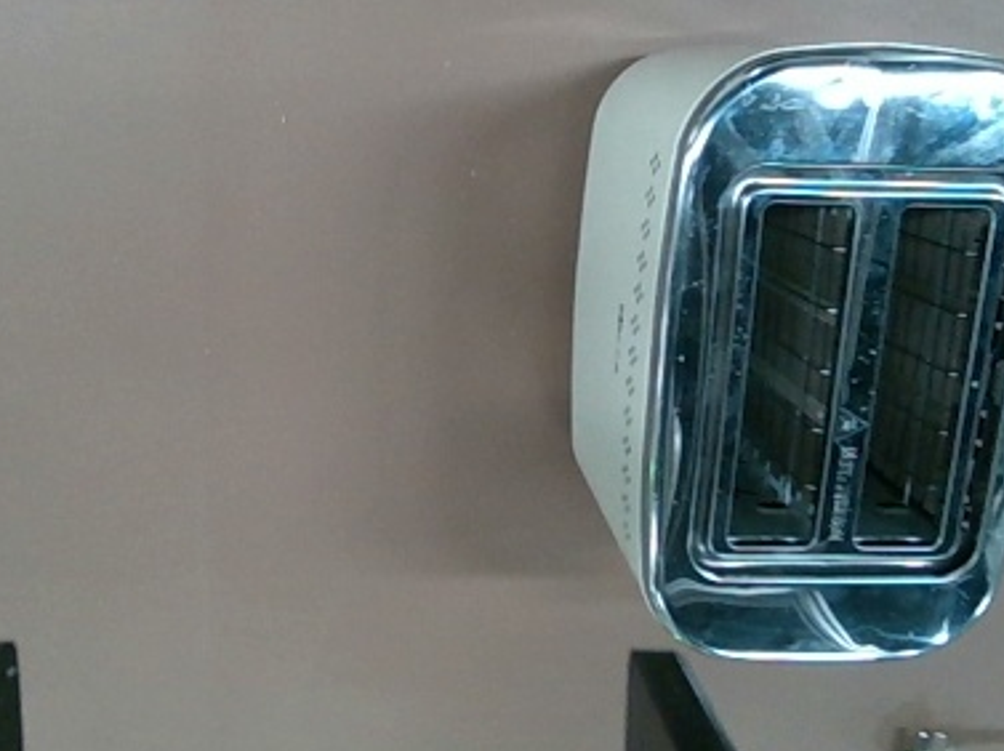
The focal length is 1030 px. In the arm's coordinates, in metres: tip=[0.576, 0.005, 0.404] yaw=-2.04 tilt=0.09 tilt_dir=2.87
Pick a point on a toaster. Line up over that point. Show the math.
Toaster: at (824, 238)
Where the gripper would land: (359, 255)
Error right in the image ≈ 0.180 m
Error up in the image ≈ 0.033 m
Image right, in the arm's axes = (cos(yaw), sin(yaw)) = (cos(-2.04), sin(-2.04)) = (-0.452, -0.892)
Image up, in the arm's axes = (-sin(yaw), cos(yaw)) = (0.892, -0.452)
Move = error right * image right + error up * image up = 0.180 * (-0.452, -0.892) + 0.033 * (0.892, -0.452) = (-0.052, -0.175) m
Goal = tip + move = (0.576, 0.005) + (-0.052, -0.175) = (0.524, -0.170) m
Distance to move = sqrt((-0.052)^2 + (-0.175)^2) = 0.183 m
Lined up before moving (within 0.02 m)? 0.183 >= 0.02, so no
